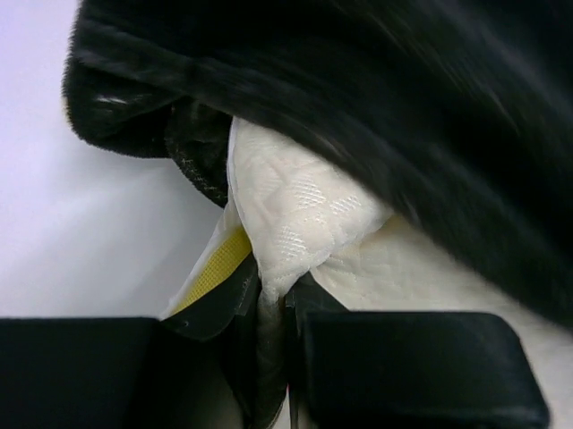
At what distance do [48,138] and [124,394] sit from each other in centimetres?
23.8

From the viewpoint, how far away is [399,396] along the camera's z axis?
1.18 inches

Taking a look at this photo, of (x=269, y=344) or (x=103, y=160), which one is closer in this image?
(x=269, y=344)

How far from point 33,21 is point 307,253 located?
23.2 centimetres

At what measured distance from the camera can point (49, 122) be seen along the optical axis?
0.216 meters

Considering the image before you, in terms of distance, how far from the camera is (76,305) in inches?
8.93

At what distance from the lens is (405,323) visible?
1.35 inches

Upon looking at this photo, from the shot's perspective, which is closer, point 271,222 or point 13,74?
point 271,222

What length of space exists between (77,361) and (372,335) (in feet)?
0.091

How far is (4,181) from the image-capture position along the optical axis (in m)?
0.215

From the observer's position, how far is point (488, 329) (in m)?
0.034

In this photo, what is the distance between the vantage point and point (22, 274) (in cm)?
22.0

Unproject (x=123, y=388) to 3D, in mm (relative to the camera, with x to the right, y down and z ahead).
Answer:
(-16, 16, 32)

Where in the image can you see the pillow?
[295, 205]

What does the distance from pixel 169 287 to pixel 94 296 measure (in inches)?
1.91

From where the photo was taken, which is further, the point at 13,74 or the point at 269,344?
the point at 13,74

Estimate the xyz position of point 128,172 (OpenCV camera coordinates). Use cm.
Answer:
(-10.4, -3.1, 22.5)

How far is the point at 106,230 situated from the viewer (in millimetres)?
226
